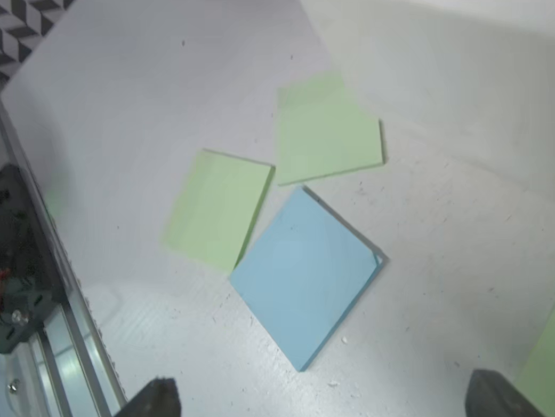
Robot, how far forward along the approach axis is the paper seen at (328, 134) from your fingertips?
around 176 millimetres
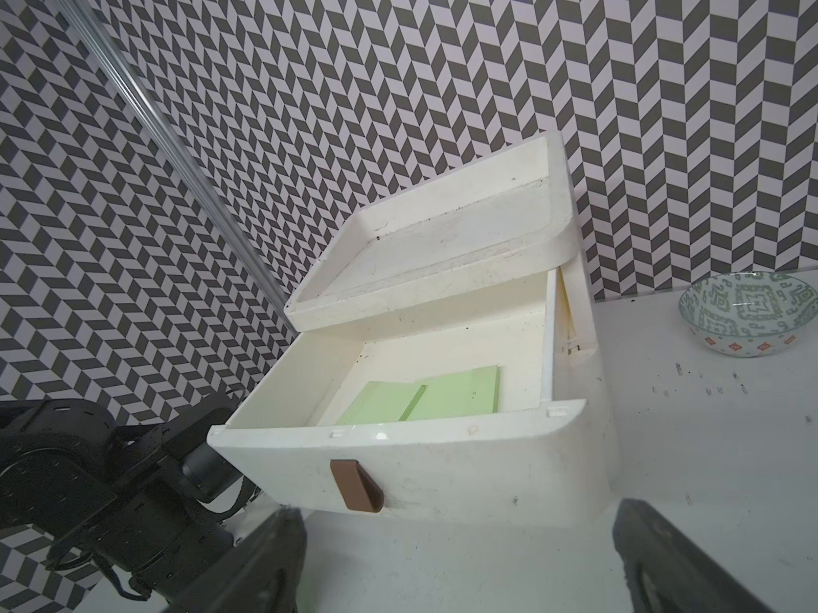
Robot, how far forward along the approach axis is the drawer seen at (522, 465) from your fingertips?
around 52 millimetres
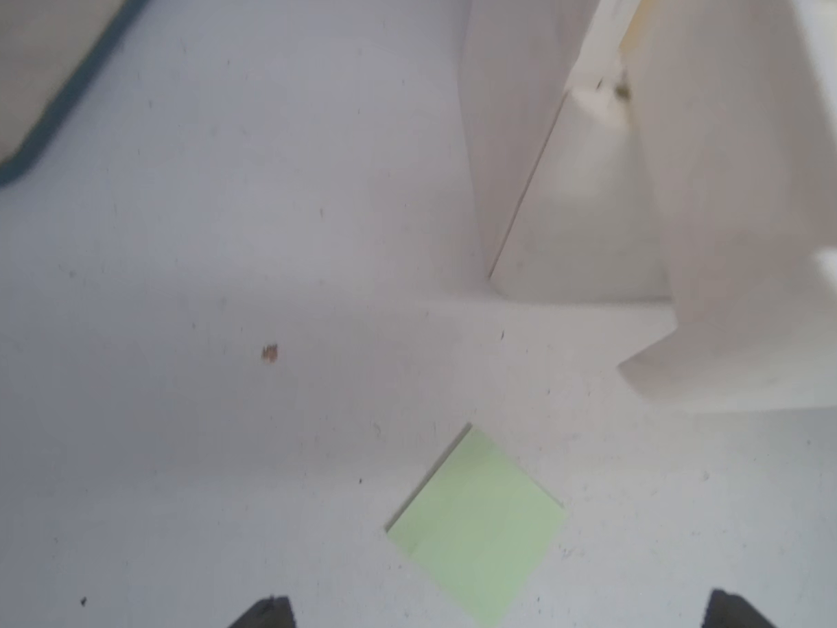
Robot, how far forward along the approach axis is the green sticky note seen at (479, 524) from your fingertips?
around 138 millimetres
